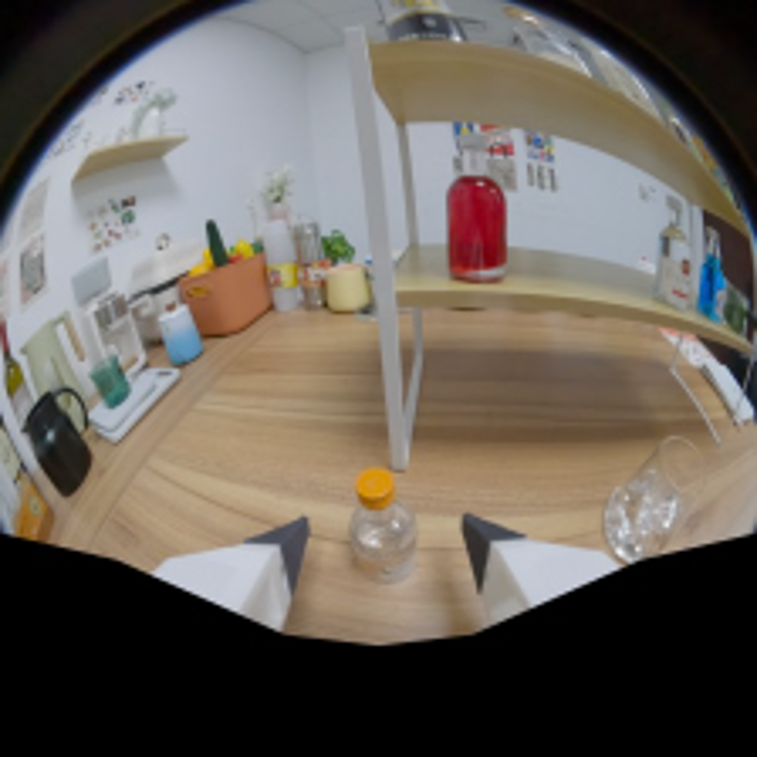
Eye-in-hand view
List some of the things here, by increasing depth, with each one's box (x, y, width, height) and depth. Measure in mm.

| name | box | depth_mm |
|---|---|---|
| clear bottle with orange cap | [351, 470, 65, 111] | 136 |
| red liquid bottle | [446, 135, 61, 149] | 142 |
| wooden shelf | [395, 247, 355, 108] | 175 |
| orange basket | [179, 253, 95, 85] | 536 |
| yellow plant pot | [324, 264, 48, 47] | 571 |

